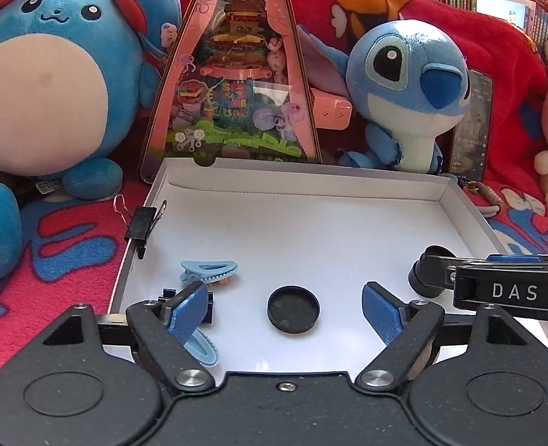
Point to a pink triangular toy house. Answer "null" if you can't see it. (238,69)
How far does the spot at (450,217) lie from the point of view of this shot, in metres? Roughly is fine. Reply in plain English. It's 0.30m away.
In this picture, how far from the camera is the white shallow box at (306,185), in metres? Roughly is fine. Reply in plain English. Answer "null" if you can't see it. Its depth is about 0.30m.
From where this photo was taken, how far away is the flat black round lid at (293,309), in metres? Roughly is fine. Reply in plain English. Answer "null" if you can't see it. I'd estimate 0.20m.
